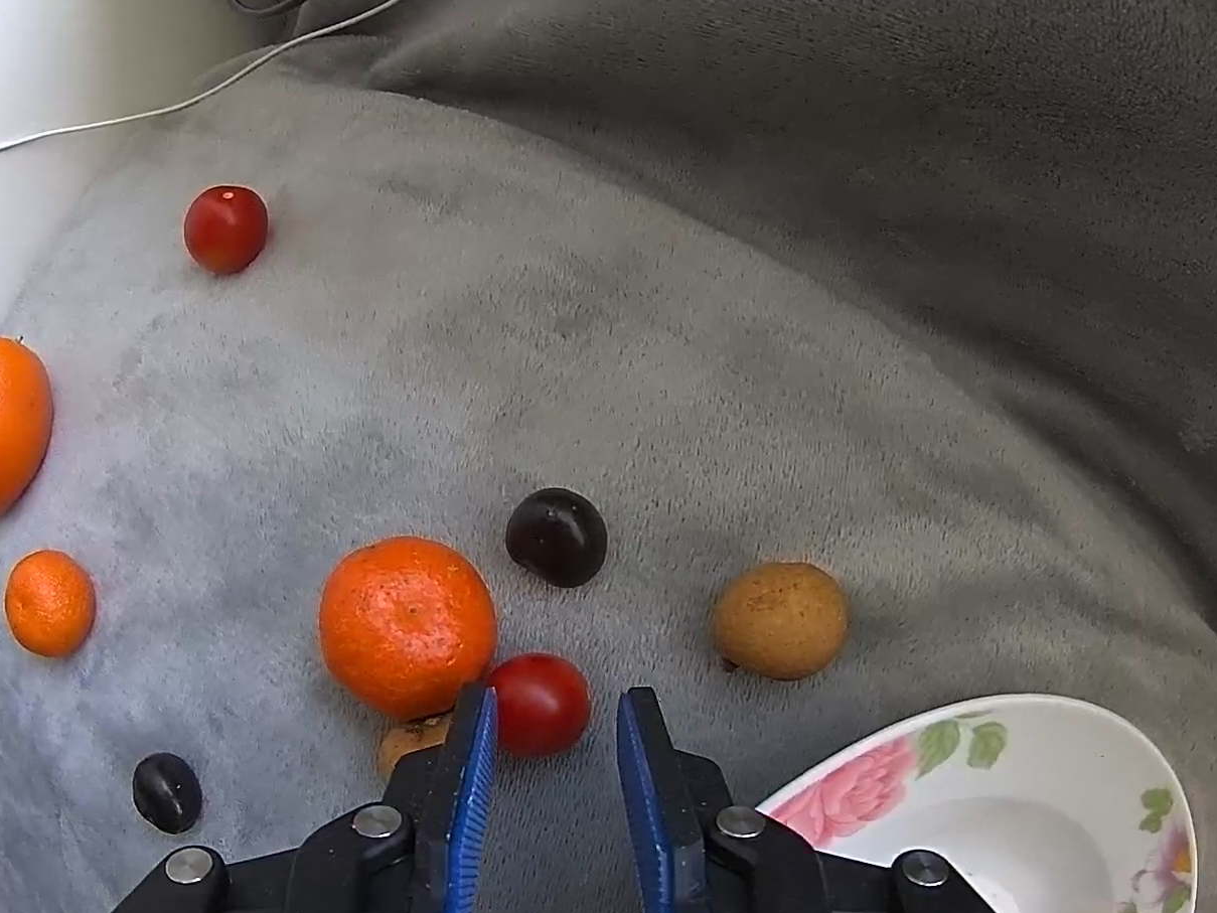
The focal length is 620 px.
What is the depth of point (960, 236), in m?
0.13
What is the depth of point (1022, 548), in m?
0.13
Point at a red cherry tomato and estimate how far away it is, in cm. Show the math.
Location: (542, 705)
Endpoints: (532, 653), (550, 754)
Span in the image = sqrt((550 - 532)**2 + (754 - 653)**2) = 103 px
True span ~ 2.3 cm
Distance = focal length * true span / span in the image = 620 * 2.3 / 103 = 13.8 cm
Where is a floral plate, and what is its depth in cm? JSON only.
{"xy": [1050, 818], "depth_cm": 10.4}
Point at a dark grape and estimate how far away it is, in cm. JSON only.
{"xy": [166, 793], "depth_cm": 14.6}
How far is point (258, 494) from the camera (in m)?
0.17
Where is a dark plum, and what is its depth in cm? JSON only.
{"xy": [557, 537], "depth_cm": 13.6}
